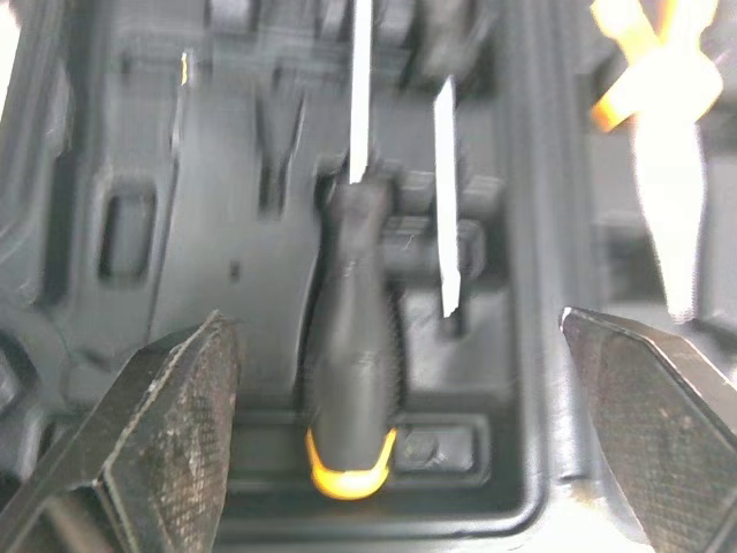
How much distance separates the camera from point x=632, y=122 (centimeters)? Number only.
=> 14.6
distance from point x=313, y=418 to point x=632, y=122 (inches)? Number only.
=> 5.4
